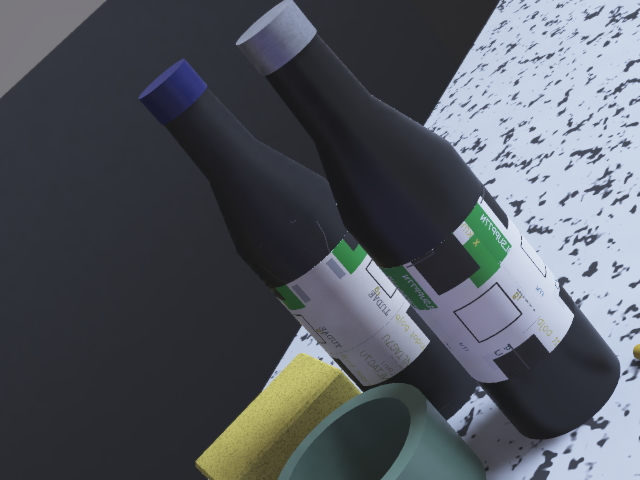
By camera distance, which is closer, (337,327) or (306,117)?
(306,117)

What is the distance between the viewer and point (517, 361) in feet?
1.584

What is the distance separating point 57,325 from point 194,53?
0.362 meters

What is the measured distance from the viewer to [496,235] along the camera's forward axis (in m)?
0.470

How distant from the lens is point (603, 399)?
49.6 cm

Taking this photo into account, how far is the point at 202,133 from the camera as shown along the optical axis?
20.69 inches

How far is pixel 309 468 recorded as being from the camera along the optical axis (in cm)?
54.7

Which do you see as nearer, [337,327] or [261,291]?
[337,327]

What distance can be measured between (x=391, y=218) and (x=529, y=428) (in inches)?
5.12

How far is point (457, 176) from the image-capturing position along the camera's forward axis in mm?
462

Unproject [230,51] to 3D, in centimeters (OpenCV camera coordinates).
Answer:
(-10.1, -21.3, 121.6)

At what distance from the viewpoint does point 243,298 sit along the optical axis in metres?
1.130

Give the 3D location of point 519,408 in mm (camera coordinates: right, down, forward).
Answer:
(93, 78, 499)

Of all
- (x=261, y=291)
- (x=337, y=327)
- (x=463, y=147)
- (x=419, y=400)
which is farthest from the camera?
(x=261, y=291)

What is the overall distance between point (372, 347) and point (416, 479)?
0.095 meters

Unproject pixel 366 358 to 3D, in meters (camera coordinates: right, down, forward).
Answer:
(0.024, 0.062, 0.560)

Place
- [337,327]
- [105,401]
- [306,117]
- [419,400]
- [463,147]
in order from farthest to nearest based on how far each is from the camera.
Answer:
[105,401], [463,147], [337,327], [419,400], [306,117]

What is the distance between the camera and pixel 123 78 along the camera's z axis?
3.615 ft

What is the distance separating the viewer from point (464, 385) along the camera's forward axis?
0.576m

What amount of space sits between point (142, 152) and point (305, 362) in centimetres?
48.3

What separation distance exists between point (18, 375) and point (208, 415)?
0.670 ft

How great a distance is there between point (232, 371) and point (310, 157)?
293 millimetres

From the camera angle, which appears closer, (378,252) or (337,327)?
(378,252)
